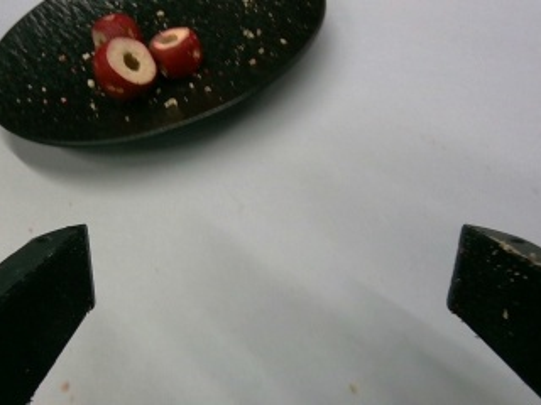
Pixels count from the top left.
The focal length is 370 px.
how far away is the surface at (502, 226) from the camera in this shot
~5.6 inches
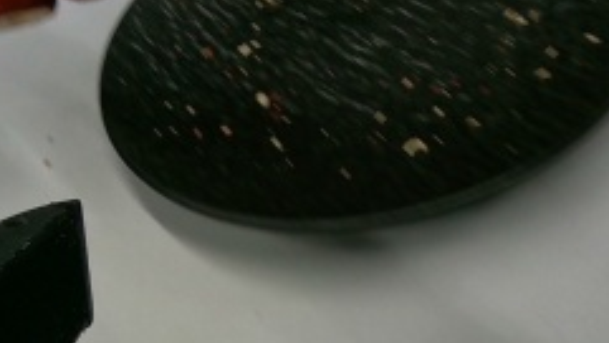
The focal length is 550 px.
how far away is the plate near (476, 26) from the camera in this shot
~8.0 inches
